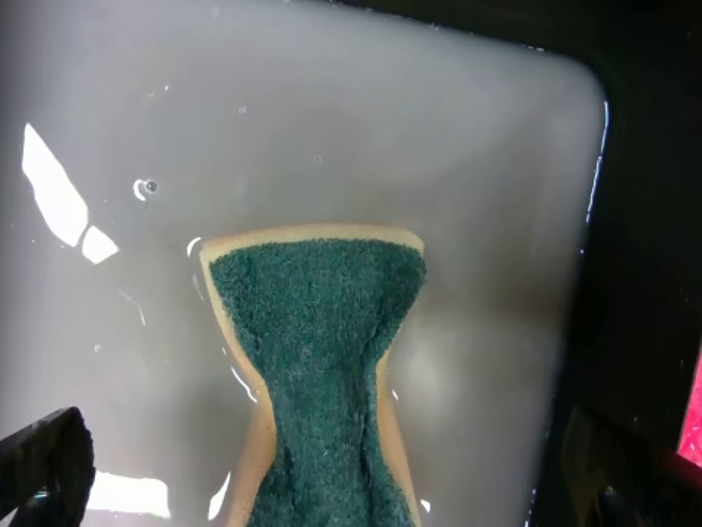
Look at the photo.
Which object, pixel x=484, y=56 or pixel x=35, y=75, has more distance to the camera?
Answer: pixel x=484, y=56
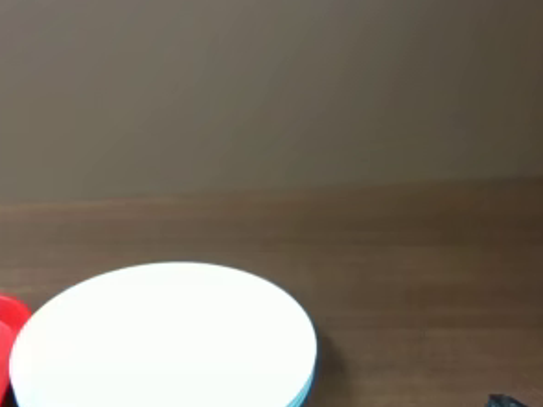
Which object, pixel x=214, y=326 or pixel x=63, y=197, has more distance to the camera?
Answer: pixel x=63, y=197
